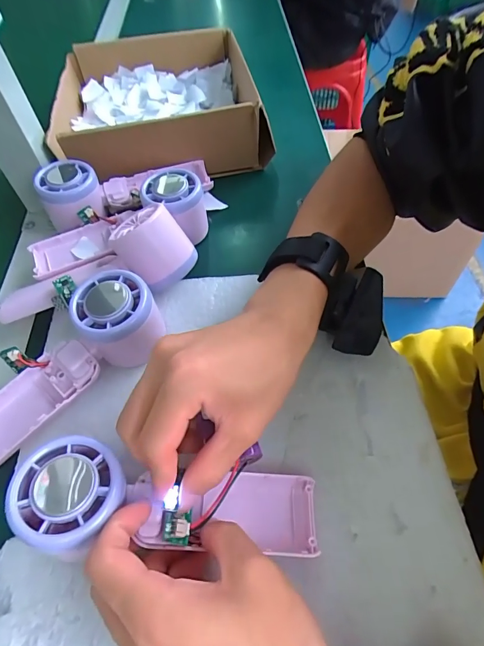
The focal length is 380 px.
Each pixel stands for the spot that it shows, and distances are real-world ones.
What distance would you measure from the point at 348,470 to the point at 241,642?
125 mm

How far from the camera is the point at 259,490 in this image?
23.3cm

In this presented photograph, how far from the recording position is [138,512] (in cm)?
20.0

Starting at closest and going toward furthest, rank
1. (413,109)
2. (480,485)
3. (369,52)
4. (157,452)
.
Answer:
(157,452)
(413,109)
(480,485)
(369,52)

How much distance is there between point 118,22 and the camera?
33.59 inches

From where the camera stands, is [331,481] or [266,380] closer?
[266,380]

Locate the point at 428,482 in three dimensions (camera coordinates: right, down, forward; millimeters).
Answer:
(116, 100, 238)

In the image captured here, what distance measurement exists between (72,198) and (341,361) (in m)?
0.277

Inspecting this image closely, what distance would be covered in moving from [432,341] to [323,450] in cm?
26.3

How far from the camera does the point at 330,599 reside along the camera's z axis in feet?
0.686

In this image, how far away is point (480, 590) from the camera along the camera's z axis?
0.210 meters

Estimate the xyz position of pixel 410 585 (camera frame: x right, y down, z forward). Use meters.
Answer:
(0.093, 0.145, 0.211)

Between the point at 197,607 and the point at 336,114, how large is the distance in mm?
1831

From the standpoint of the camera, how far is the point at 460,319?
116.4 cm

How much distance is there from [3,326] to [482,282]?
4.356 ft

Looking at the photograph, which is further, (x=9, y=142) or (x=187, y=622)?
(x=9, y=142)

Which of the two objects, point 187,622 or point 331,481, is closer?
point 187,622

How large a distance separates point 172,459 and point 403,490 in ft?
0.485

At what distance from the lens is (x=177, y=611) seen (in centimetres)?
15.3

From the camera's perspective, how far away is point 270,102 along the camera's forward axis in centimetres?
54.4

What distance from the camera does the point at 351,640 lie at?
196 mm

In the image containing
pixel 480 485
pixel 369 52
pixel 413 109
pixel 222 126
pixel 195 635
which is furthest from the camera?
pixel 369 52

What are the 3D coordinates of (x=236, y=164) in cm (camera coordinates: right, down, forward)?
(-0.6, -17.5, 42.2)
